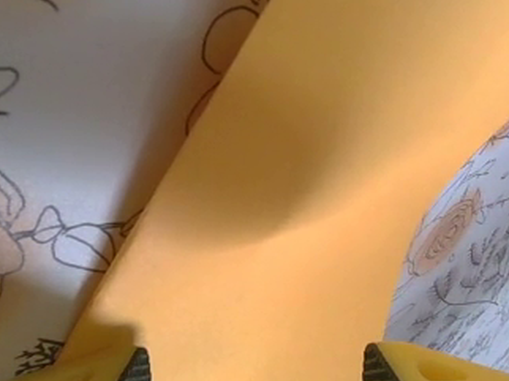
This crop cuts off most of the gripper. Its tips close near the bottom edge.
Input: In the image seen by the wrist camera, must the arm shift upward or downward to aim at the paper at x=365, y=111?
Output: up
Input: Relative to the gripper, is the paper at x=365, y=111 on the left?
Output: no
